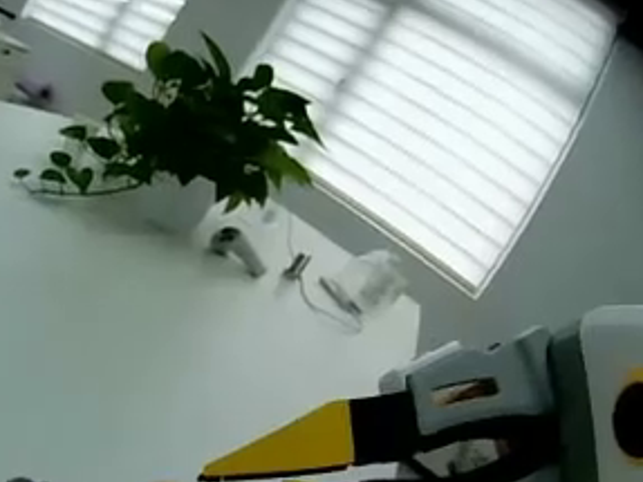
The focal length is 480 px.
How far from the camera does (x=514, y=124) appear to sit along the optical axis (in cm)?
237.6

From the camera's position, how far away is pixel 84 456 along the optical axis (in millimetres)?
286

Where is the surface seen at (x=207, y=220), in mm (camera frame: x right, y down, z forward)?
(-268, -49, 1103)

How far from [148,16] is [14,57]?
0.977 metres

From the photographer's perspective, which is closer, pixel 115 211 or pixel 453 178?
pixel 115 211

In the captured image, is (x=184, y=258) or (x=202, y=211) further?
(x=202, y=211)

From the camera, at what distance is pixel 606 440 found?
0.399 ft

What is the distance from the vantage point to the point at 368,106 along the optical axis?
99.78 inches

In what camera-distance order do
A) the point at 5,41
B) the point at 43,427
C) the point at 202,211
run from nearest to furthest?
the point at 43,427
the point at 202,211
the point at 5,41

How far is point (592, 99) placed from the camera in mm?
2247

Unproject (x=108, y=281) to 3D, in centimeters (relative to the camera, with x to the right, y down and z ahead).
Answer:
(-26.2, 4.8, 54.6)

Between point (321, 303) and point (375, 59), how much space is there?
75.09 inches

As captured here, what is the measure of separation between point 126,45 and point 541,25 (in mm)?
2700

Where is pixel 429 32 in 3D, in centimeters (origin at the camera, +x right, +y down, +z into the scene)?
(65.0, -116.6, 247.1)

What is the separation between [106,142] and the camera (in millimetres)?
708

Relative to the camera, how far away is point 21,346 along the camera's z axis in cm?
33.9

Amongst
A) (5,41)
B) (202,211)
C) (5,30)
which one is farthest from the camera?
(5,30)

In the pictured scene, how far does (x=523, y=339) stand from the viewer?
0.533ft

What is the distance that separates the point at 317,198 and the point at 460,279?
0.860 meters

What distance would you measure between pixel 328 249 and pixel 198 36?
1844 mm

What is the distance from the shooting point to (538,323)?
2274 mm

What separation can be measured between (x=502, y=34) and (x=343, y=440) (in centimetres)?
276.5

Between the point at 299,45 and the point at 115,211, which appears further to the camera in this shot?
the point at 299,45
